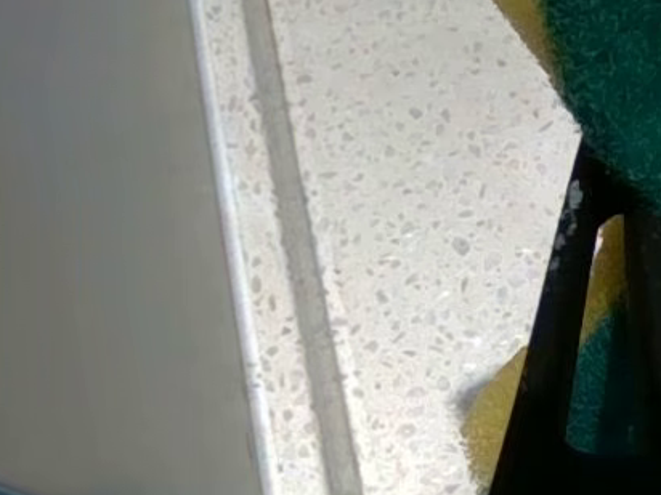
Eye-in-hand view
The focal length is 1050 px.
1. Could you work out the distance between the spot at x=348, y=104 and the spot at x=486, y=47?
A: 3.7 inches
B: 7.0 inches
C: 1.9 inches
C
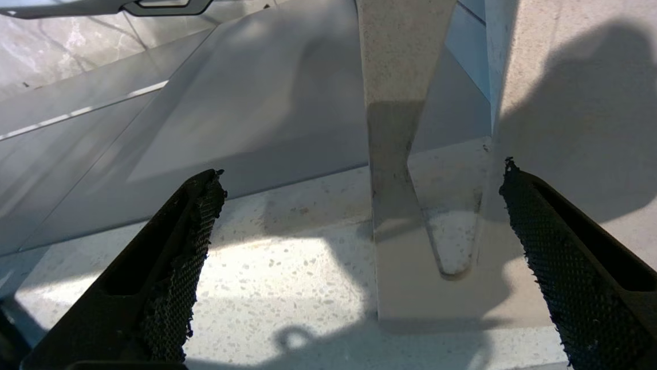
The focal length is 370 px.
2. Could you work out the distance between the oblong cutout at x=453, y=240 and the spot at x=2, y=201?
A: 18.6 inches
B: 36.5 inches
A
